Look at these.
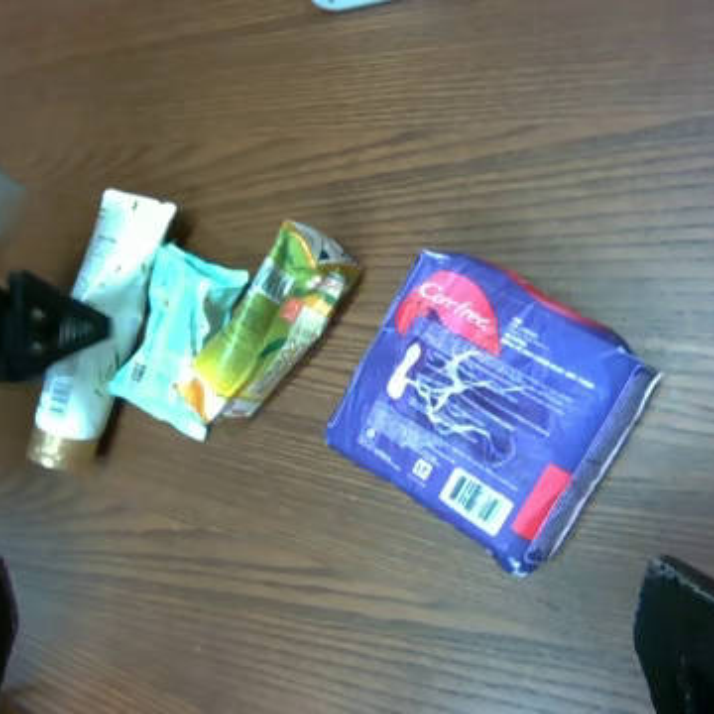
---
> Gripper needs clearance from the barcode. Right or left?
left
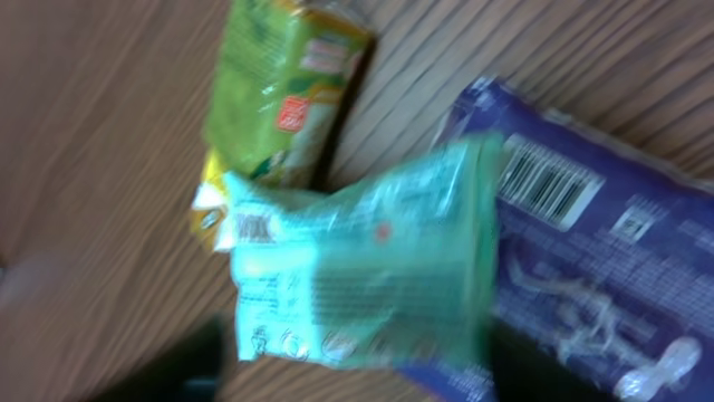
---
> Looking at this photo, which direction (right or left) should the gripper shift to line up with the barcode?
right
